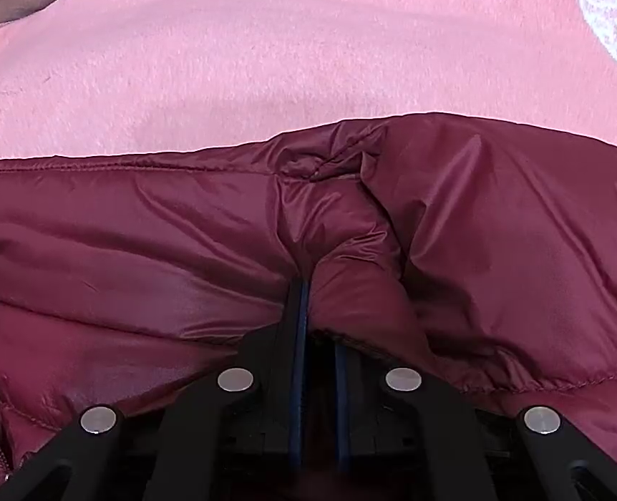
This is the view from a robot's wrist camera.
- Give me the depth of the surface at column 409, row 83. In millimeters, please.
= 155
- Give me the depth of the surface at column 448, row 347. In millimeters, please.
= 102
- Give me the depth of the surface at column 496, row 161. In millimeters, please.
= 106
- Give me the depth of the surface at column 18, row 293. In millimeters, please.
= 126
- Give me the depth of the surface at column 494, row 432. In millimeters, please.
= 71
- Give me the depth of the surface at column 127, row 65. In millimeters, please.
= 175
